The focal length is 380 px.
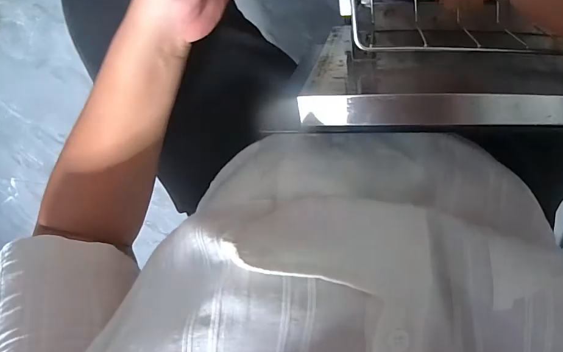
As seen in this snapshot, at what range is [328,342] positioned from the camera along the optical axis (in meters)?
0.153

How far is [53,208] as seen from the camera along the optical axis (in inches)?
11.07

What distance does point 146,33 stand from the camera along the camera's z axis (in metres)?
0.229

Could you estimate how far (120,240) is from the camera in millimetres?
310

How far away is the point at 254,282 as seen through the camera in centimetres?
14.9

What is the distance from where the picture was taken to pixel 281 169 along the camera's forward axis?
250 millimetres

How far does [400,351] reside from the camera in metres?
0.152

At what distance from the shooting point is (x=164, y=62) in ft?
0.832

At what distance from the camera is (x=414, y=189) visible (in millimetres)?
231
